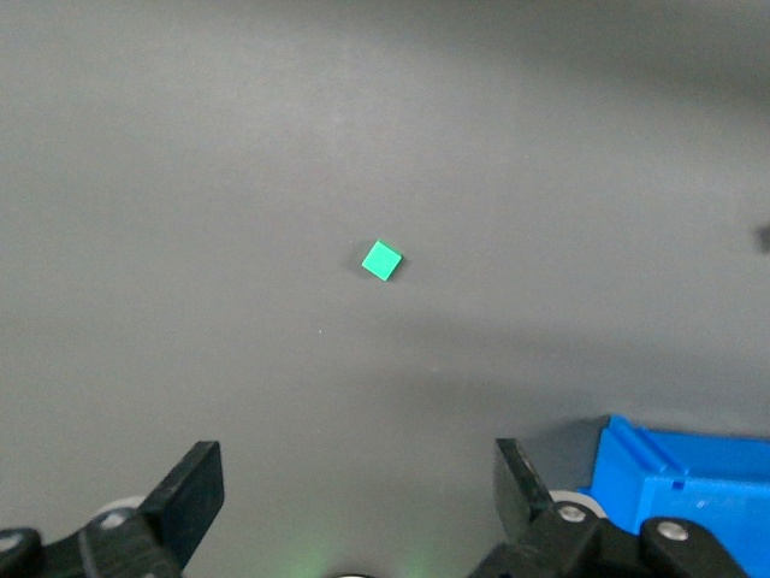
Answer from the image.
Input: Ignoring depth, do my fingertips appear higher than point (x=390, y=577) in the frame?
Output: yes
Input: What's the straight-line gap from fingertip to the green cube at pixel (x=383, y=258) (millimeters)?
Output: roughly 427mm
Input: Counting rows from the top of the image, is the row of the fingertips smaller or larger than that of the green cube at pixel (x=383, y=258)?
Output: larger
